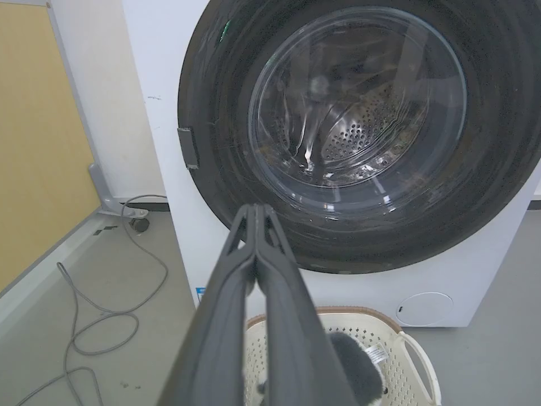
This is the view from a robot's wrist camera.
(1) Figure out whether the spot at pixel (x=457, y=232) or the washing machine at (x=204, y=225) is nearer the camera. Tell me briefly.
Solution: That's the spot at pixel (x=457, y=232).
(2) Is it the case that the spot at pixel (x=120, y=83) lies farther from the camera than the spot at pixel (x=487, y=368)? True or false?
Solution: True
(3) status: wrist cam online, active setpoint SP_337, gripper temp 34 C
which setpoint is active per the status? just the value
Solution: SP_337
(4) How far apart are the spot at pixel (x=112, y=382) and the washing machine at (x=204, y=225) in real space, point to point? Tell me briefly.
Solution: It comes to 413 millimetres.
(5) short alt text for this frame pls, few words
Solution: Gripper facing a front-loading washer
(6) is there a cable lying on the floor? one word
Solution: Yes
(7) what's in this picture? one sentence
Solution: A closed gripper points at a white front-loading washing machine with a dark round door, with a cream laundry basket holding a dark grey item below it and a grey cable on the floor to the left.
